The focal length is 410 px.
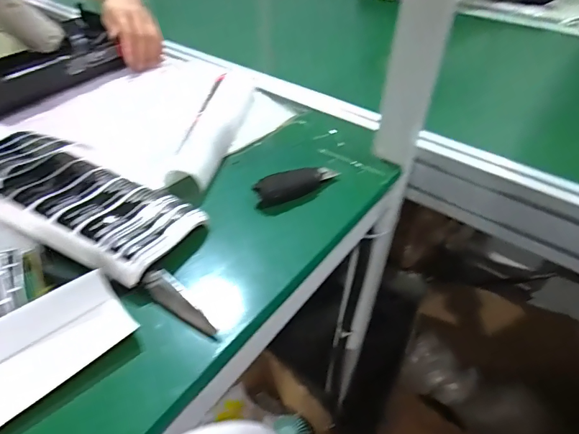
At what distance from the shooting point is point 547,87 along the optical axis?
3.101ft

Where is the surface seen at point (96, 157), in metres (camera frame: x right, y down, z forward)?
(-0.201, -0.062, 0.422)

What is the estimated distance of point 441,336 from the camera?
0.98m

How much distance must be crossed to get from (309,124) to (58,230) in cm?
31.9

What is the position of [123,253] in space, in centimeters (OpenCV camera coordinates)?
(-13.1, 2.9, 32.2)

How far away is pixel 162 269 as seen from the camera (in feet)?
1.07

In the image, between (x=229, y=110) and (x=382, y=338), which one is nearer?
(x=229, y=110)

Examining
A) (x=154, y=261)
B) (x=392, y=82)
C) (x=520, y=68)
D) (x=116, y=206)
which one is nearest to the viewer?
(x=154, y=261)

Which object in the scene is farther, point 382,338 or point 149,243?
point 382,338

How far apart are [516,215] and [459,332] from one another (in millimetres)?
564

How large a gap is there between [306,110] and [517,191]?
0.936ft

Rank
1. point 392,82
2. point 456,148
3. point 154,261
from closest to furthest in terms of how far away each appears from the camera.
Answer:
point 154,261 → point 392,82 → point 456,148

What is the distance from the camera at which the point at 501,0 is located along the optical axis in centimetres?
104.7

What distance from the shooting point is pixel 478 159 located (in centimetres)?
47.6

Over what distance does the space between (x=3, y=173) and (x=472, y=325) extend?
0.93 meters

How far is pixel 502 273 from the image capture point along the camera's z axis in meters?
1.42

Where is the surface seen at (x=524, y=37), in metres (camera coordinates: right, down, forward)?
(0.537, -0.412, 0.929)

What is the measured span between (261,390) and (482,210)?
2.517 ft

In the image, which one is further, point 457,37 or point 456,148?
point 457,37

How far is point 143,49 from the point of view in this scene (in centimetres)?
61.7

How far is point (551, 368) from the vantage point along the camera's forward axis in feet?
2.75

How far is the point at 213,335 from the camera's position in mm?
296

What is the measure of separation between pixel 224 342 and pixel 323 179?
0.21 meters
